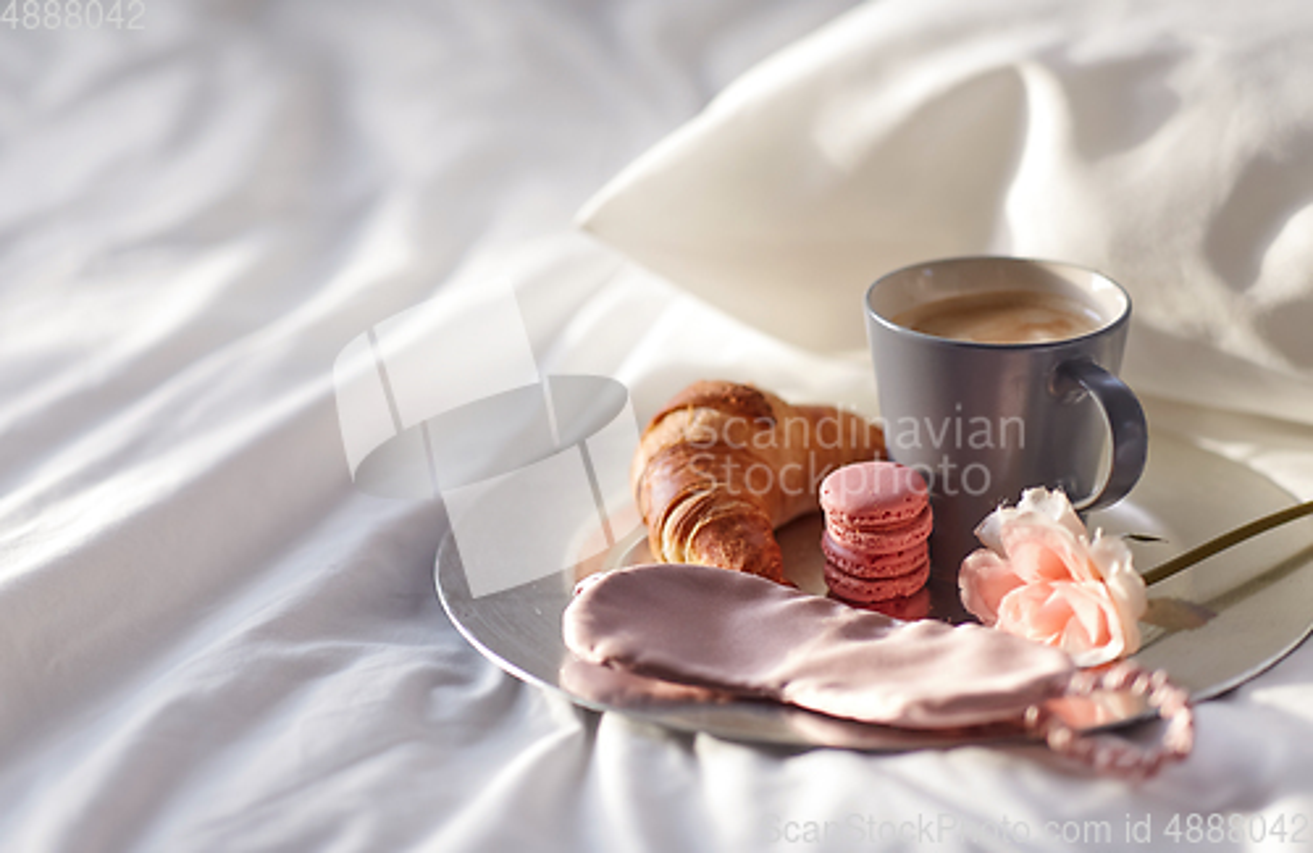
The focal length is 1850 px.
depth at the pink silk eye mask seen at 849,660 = 61 centimetres
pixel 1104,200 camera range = 78 centimetres
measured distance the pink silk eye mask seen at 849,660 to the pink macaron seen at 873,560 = 7 centimetres
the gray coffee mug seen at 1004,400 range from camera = 68 centimetres
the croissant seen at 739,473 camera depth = 73 centimetres
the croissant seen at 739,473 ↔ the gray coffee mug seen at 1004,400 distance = 11 centimetres
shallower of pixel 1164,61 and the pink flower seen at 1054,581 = The pink flower seen at 1054,581
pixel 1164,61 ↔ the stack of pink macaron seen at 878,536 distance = 25 centimetres
